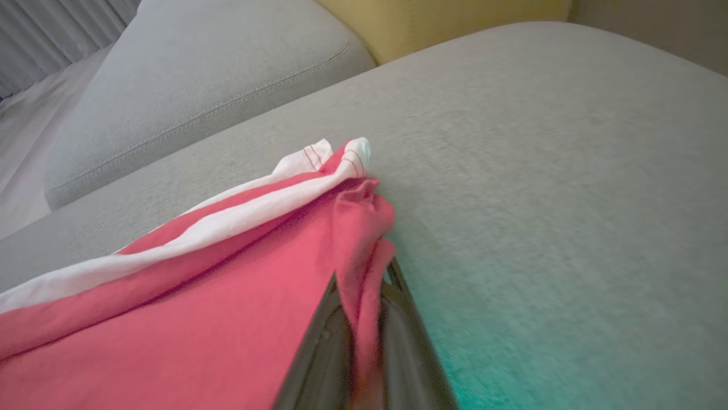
[request] Of the surface at (210, 167) and the surface at (108, 41), which sits deeper in the scene?
[reply] The surface at (108, 41)
[request] In this picture, how far from the camera is the surface at (479, 193)?
[reply] 146 millimetres
[request] Please report the distance between the lens and the surface at (623, 53).
[reply] 199 millimetres
[request] For this image, is the surface at (633, 382) less than 70 millimetres away from the camera? Answer yes or no.
[reply] No
[request] Looking at this photo, what's the depth of the surface at (559, 335)?
[reply] 104 millimetres
[request] depth of the surface at (648, 107)
[reply] 158 millimetres
